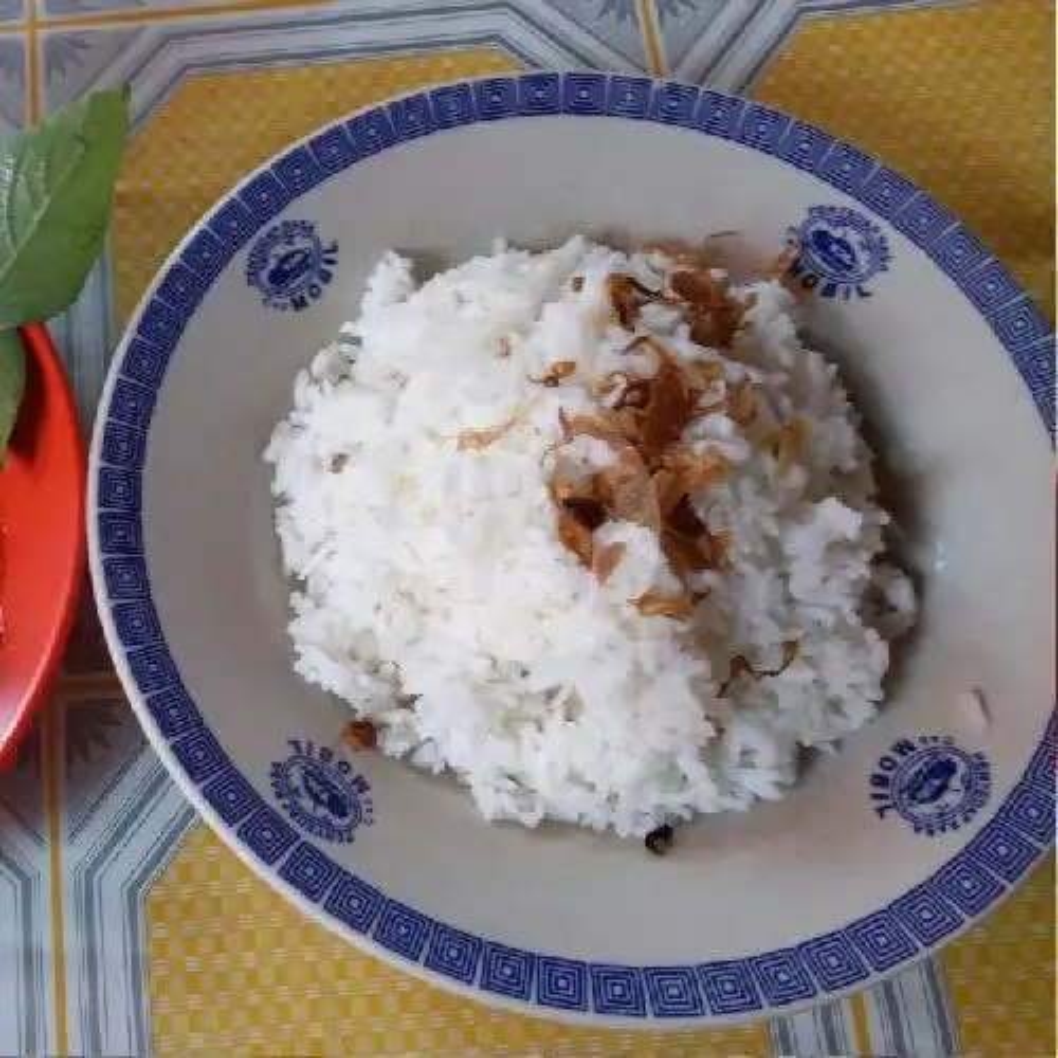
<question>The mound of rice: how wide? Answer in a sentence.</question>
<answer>The mound of rice is roughly 14.3cm across.</answer>
